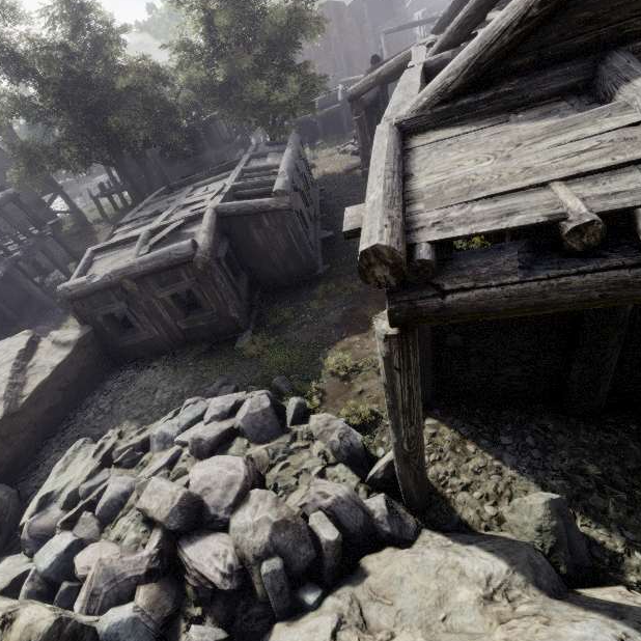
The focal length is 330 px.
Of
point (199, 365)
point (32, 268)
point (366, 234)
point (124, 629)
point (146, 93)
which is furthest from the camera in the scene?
point (32, 268)

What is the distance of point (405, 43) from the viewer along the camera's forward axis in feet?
165

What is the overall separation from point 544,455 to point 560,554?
1.59 meters

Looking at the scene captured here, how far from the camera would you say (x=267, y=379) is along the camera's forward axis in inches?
329

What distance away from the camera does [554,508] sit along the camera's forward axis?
426cm

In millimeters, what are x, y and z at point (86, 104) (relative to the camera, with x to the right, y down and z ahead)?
(-13582, -12548, 19369)

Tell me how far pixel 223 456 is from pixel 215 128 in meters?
33.8

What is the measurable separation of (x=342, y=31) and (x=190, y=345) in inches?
2384

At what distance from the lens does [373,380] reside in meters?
7.41

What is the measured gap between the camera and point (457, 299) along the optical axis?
8.97 ft

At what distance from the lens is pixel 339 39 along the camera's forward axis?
51.3 metres

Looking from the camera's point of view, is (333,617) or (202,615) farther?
(202,615)

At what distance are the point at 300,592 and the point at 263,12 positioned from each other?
24.8 metres

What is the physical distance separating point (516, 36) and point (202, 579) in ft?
23.1

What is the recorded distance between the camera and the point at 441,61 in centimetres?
691

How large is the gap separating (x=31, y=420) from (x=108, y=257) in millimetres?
5147

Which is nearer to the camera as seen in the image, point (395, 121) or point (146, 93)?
point (395, 121)

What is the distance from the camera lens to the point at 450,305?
2.77m

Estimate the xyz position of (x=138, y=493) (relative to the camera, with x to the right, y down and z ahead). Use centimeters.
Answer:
(-308, 293, 556)

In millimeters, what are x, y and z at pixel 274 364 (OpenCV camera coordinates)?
(-1201, 1156, 8635)

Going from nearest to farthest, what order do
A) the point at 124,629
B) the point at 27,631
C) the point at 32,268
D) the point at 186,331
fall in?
the point at 27,631 → the point at 124,629 → the point at 186,331 → the point at 32,268

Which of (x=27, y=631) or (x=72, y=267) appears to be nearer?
(x=27, y=631)

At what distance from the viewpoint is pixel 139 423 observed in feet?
27.6
